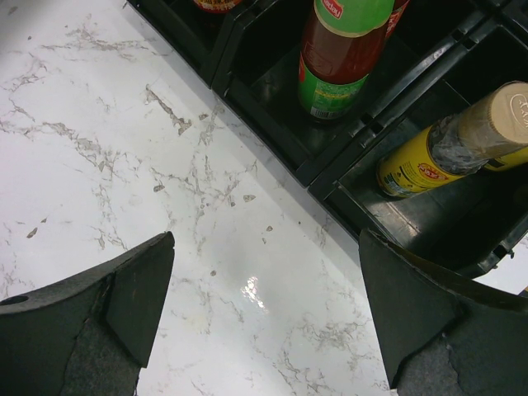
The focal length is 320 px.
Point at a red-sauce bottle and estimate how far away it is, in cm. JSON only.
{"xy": [343, 37], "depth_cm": 17.6}
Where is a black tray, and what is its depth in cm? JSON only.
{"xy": [464, 224], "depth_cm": 26.7}
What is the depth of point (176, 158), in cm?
30.4
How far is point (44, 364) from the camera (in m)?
0.064
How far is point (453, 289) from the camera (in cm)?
8.1
